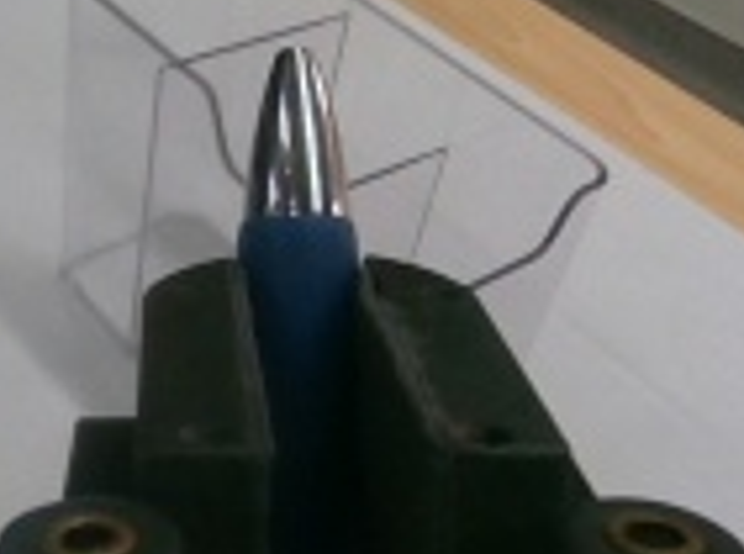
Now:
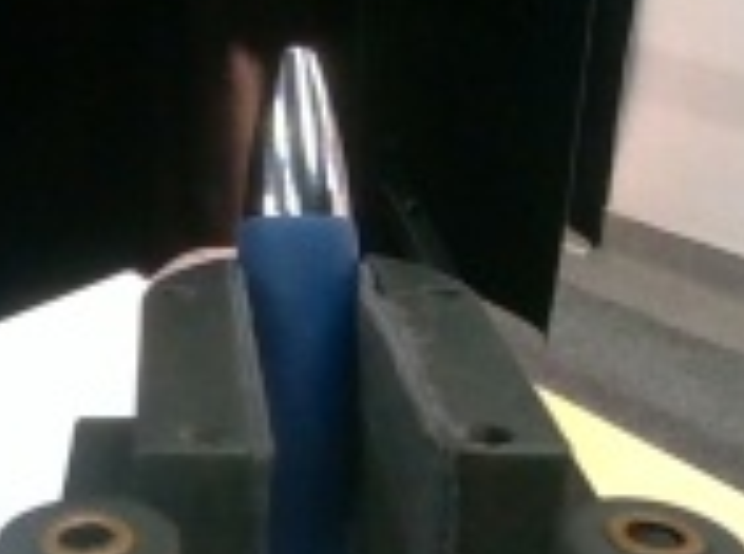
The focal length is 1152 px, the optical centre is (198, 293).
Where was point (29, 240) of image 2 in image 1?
out of view
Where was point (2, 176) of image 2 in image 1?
out of view
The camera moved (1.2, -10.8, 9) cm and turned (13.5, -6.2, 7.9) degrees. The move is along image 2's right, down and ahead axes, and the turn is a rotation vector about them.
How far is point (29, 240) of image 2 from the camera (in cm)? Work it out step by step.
Match in image 1: out of view, so can't triangulate
Depth by eye ≈ 143.2 cm
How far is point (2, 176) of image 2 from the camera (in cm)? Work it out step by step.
Match in image 1: out of view, so can't triangulate
Depth by eye ≈ 137.7 cm
